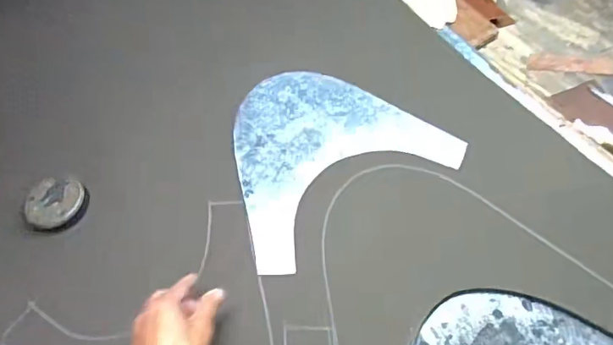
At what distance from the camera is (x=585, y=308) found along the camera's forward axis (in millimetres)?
502

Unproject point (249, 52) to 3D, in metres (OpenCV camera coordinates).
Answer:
(-0.094, -0.197, 0.795)

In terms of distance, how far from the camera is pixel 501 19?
0.776 meters

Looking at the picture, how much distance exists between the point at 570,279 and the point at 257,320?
33.7 centimetres

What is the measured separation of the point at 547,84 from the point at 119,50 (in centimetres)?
63.7

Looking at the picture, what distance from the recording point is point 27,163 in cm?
65.9

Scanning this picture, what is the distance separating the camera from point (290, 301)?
543 mm

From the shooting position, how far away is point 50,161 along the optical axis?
2.160ft

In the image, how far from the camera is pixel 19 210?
62.9 centimetres

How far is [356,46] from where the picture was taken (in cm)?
78.0

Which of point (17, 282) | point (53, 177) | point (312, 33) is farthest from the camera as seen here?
point (312, 33)

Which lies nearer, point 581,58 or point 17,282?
point 17,282

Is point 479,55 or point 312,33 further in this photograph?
point 312,33

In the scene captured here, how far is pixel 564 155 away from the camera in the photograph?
0.616 m

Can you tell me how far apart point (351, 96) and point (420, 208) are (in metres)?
0.200

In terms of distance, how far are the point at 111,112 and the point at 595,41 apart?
74.0 cm

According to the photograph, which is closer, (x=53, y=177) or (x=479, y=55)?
(x=53, y=177)

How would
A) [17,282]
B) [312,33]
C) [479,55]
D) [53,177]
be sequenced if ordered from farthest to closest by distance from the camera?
[312,33] → [479,55] → [53,177] → [17,282]

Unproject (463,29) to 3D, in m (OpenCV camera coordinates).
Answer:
(0.243, -0.222, 0.748)

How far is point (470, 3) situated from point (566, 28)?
0.153 m

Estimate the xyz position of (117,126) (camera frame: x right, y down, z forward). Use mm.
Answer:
(-281, -69, 718)

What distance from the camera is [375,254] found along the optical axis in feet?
1.836

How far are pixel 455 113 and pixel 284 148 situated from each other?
0.841 ft
